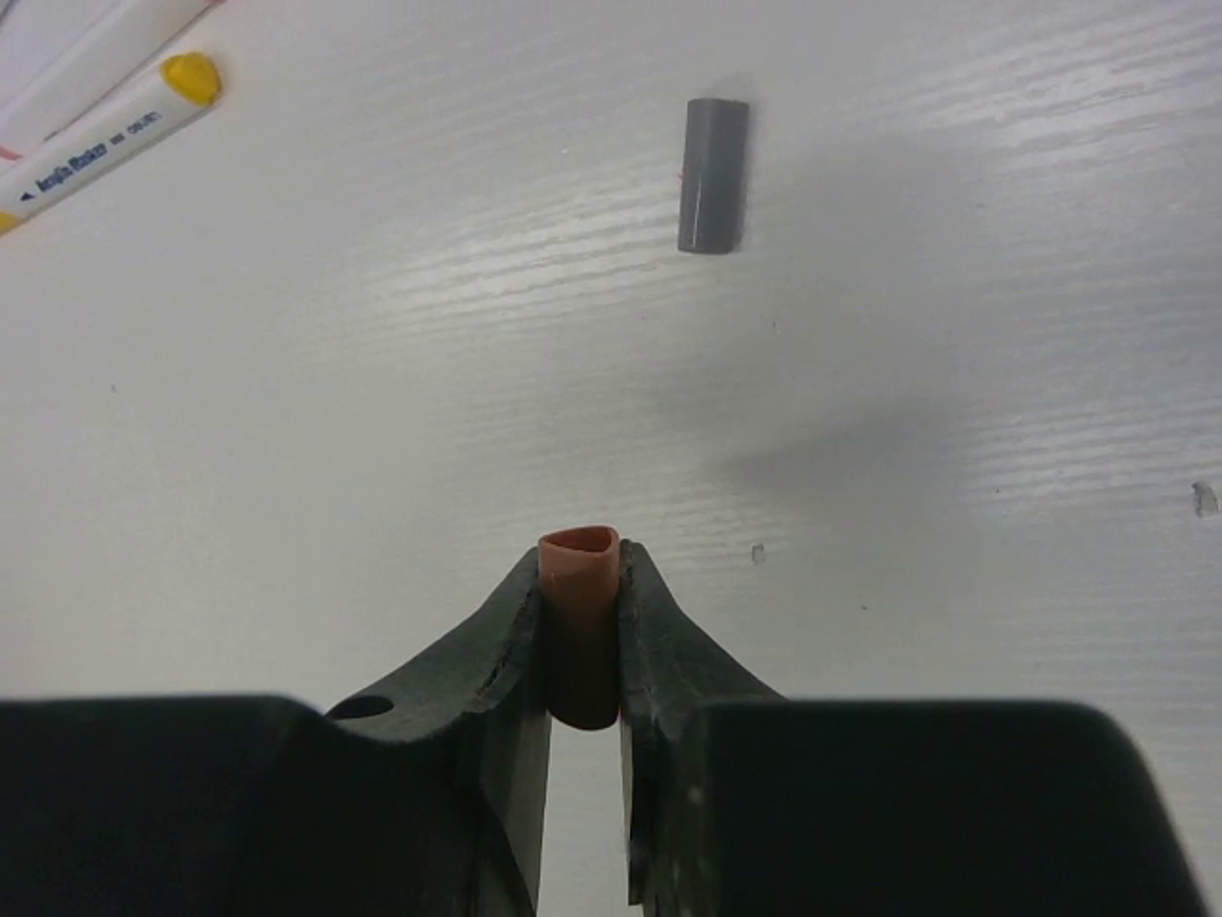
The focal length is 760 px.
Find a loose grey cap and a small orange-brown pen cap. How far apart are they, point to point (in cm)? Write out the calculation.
Loose grey cap: pixel (715, 176), depth ≈ 15.6 cm
Small orange-brown pen cap: pixel (579, 616), depth ≈ 11.8 cm
Offset in the image plane ≈ 8.7 cm
Depth offset = 15.6 − 11.8 = 3.8 cm
Distance = √(offset in the image plane² + depth offset²) = √(8.7² + 3.8²) = 9.5 cm
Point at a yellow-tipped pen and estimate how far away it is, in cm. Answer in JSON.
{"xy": [115, 125], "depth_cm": 19.9}
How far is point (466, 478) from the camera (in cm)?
20.7
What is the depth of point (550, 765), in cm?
23.0
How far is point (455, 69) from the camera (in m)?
0.173
